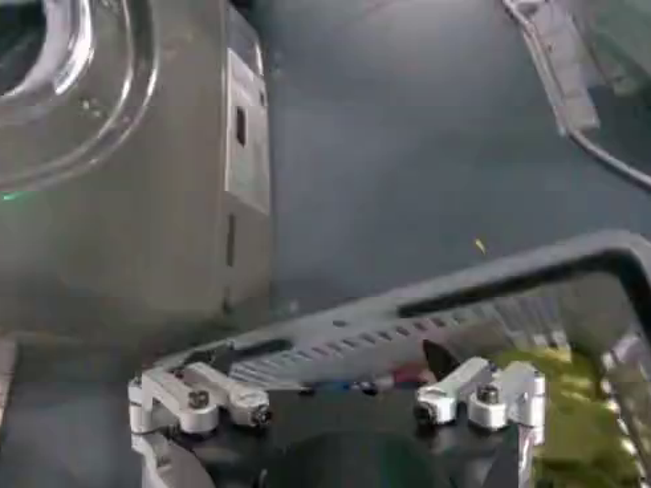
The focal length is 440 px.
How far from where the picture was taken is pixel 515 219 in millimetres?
506

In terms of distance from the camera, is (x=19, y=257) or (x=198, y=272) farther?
(x=198, y=272)

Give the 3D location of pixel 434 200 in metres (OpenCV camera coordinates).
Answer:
(0.139, -0.055, 0.568)

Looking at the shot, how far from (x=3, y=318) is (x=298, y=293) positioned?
14.18 inches

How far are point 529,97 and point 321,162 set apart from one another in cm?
30.1

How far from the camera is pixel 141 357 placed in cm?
48.6

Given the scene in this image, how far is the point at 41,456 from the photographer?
0.787 metres

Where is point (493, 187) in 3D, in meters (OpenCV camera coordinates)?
(0.202, -0.068, 0.533)

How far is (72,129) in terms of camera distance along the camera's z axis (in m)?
0.397

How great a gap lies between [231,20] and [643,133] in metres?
0.633

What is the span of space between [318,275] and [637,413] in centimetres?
38.6

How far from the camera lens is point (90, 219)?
1.280ft

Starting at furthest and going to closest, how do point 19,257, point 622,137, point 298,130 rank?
1. point 298,130
2. point 622,137
3. point 19,257

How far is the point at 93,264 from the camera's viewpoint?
389mm

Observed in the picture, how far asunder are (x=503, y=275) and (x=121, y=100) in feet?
1.339

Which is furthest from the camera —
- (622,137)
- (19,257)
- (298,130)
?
(298,130)

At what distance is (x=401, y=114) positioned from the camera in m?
0.647

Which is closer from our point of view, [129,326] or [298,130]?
[129,326]

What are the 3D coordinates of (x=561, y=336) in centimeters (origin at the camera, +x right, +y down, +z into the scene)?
(20.2, 7.9, 37.9)

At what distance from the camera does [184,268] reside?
488 millimetres

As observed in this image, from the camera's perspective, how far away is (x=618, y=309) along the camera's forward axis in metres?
0.279

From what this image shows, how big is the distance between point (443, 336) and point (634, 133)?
32.2 cm

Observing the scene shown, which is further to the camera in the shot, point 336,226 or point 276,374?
point 336,226
